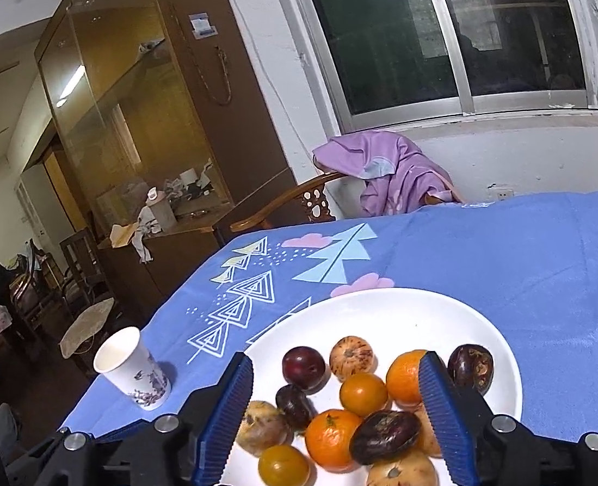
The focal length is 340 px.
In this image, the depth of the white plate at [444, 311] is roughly 28.0 cm.
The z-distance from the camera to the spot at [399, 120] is 131.7 cm.
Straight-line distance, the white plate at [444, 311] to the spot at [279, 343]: 16.7 cm.
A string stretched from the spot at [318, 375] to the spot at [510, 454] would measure 23.3 cm.
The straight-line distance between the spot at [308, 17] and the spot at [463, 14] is 64.2 cm.
